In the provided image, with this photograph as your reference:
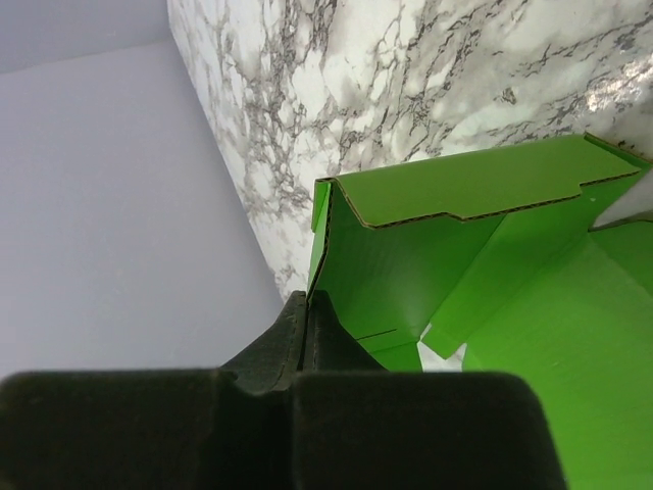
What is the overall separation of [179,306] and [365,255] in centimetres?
63.4

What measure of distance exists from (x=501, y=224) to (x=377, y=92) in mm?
109

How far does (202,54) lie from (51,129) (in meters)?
0.317

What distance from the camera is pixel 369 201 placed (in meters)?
0.107

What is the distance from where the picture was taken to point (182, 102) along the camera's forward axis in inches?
29.31

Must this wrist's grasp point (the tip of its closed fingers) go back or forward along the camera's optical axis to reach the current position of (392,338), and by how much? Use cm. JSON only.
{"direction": "forward", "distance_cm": 7.5}

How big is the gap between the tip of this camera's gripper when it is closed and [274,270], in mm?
541

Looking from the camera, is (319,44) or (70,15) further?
(70,15)

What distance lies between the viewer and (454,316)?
21.4 cm

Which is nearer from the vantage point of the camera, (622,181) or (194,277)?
(622,181)

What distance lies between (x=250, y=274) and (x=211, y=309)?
94 millimetres

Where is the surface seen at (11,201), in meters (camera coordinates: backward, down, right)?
(-0.640, -0.073, -0.514)

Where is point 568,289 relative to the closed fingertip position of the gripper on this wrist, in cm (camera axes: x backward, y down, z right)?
(-0.4, -0.3, 9.8)

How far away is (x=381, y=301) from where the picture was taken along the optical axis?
0.592ft

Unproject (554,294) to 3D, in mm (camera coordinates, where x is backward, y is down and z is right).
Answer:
(-161, 19, 91)

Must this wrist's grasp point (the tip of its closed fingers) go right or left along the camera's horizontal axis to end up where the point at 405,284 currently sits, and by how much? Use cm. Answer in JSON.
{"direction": "right", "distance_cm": 3.9}

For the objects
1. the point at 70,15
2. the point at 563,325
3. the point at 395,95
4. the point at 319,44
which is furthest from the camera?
the point at 70,15

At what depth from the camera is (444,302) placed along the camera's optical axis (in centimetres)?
20.6

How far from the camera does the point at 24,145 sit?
655mm

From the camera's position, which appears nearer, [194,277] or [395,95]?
[395,95]

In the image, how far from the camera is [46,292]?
642mm

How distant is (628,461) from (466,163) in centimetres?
13.8

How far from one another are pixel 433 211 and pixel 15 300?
0.747m

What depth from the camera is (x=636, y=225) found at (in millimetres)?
122

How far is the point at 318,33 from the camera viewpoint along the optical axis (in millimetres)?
253

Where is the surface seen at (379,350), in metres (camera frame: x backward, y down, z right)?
(-0.233, 0.060, 0.029)

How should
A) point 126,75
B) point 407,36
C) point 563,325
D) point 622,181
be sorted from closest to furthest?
point 622,181
point 563,325
point 407,36
point 126,75
